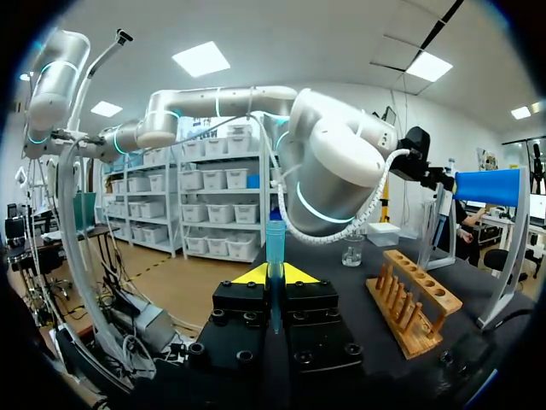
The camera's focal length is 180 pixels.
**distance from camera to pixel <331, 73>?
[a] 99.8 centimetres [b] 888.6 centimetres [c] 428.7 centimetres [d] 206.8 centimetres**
[d]

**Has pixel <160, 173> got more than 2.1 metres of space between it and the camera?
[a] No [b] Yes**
[b]

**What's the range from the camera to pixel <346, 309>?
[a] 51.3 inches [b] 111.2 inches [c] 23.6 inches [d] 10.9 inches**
[d]

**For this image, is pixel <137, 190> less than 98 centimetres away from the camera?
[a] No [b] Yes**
[a]

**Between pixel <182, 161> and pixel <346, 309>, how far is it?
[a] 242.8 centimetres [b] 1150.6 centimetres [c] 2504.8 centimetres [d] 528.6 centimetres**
[a]

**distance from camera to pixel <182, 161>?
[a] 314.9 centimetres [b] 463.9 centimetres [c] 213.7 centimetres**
[c]

